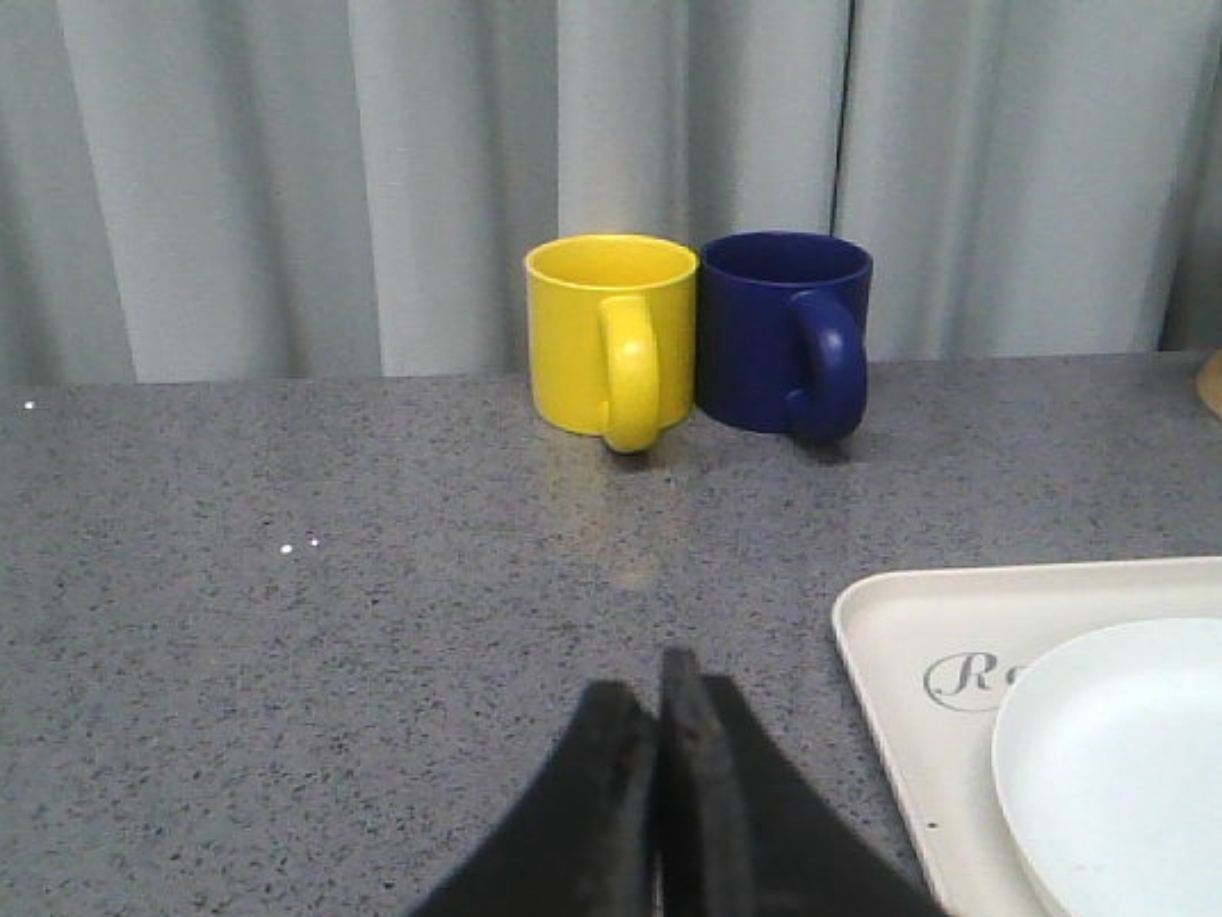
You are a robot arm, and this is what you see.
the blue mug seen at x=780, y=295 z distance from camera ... 53.7 centimetres.
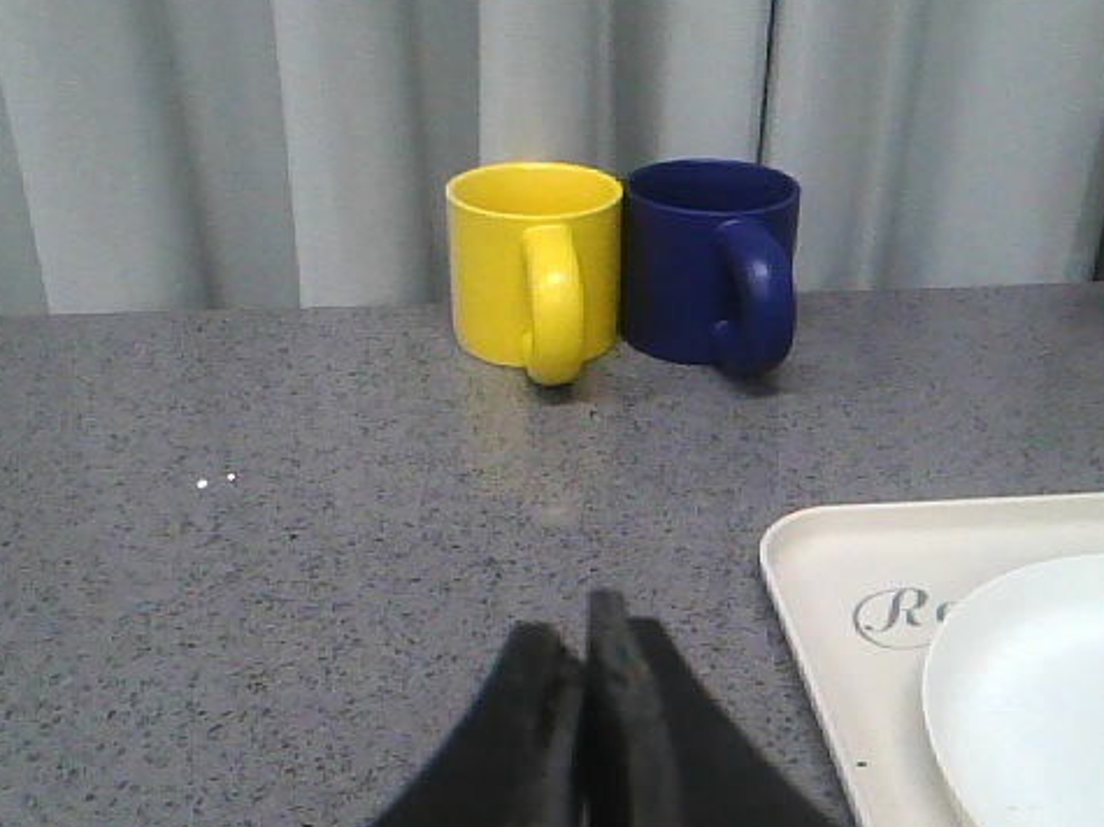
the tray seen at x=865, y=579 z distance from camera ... 42.0 centimetres.
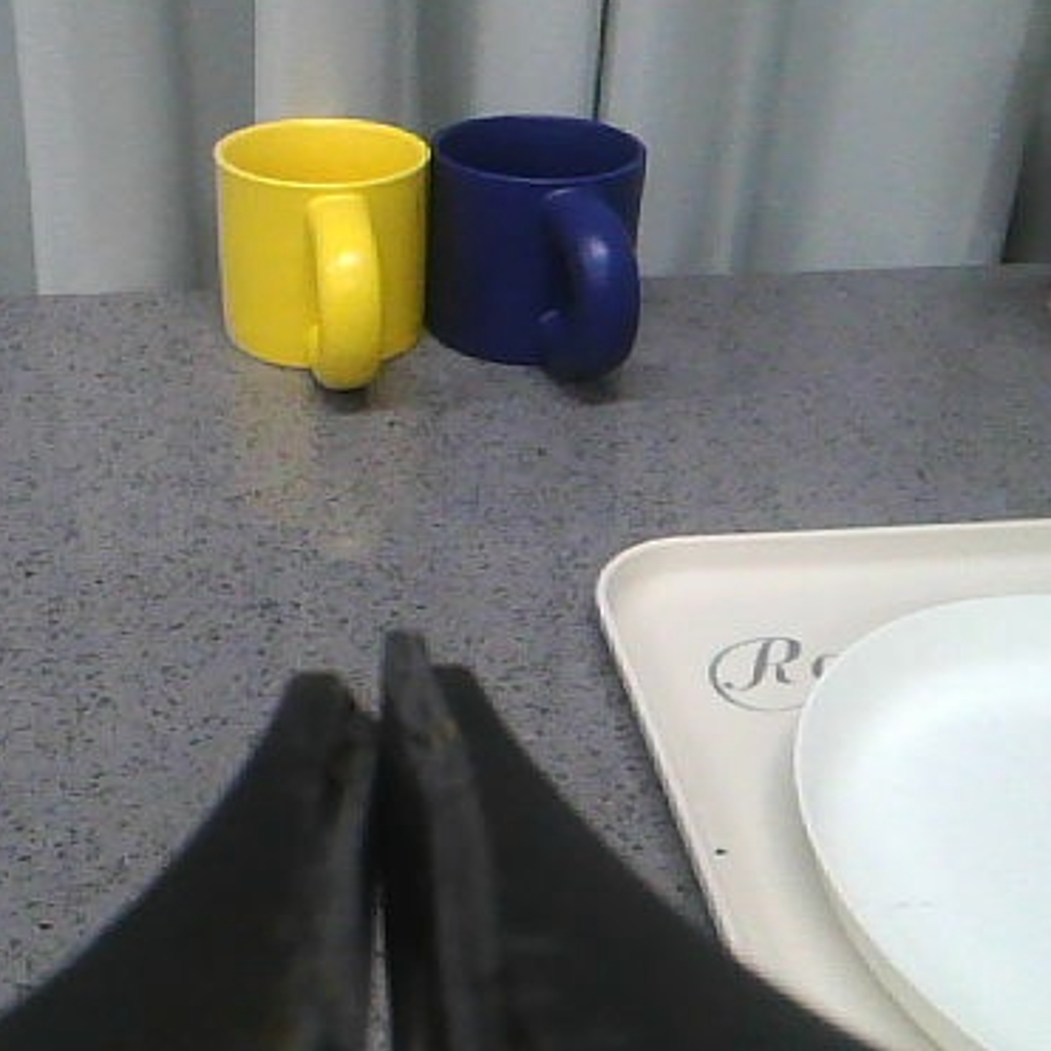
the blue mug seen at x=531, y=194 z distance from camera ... 53.8 centimetres.
